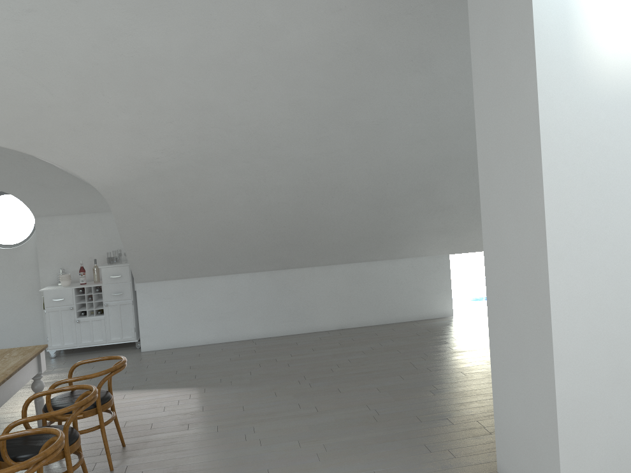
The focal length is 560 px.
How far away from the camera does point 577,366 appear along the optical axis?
293 centimetres

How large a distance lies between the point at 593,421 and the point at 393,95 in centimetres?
339

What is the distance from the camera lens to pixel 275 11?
4382mm

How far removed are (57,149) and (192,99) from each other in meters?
1.38

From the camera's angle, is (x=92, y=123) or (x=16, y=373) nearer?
(x=16, y=373)

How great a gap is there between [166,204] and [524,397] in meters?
4.27

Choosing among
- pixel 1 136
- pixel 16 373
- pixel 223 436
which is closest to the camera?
pixel 16 373

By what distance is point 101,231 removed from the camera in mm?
8030

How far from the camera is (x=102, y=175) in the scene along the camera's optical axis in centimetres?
563

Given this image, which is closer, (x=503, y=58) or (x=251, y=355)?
(x=503, y=58)

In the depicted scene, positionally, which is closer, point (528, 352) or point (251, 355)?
point (528, 352)

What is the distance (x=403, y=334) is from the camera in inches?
290

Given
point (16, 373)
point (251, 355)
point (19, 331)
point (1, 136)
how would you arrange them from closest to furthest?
point (16, 373) < point (1, 136) < point (251, 355) < point (19, 331)

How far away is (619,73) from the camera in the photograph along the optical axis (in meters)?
2.89

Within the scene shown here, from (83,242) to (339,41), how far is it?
16.7 feet

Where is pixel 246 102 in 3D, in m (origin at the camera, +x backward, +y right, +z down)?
(-5.13, -0.63, -1.22)

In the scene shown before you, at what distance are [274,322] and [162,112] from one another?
12.0 ft

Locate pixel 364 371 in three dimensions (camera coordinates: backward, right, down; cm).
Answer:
(-595, 52, 141)

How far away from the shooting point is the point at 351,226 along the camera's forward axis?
715 cm

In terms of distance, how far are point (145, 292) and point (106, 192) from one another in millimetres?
2029

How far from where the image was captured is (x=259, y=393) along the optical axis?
5.50m

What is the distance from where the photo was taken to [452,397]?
16.4 feet

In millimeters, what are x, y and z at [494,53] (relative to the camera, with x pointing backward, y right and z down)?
(-3198, 1027, -1046)
